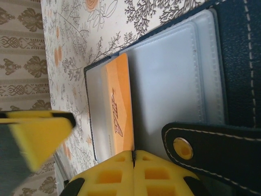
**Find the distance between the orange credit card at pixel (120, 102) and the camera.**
The orange credit card at pixel (120, 102) sits 10.2cm from the camera.

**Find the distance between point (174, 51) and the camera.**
Point (174, 51) sits 7.4cm from the camera.

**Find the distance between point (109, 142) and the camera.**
Point (109, 142) sits 14.0cm from the camera.

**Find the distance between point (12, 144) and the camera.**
Point (12, 144) sits 10.2cm from the camera.

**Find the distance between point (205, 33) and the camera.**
Point (205, 33) sits 6.2cm from the camera.

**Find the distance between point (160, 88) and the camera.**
Point (160, 88) sits 8.4cm from the camera.

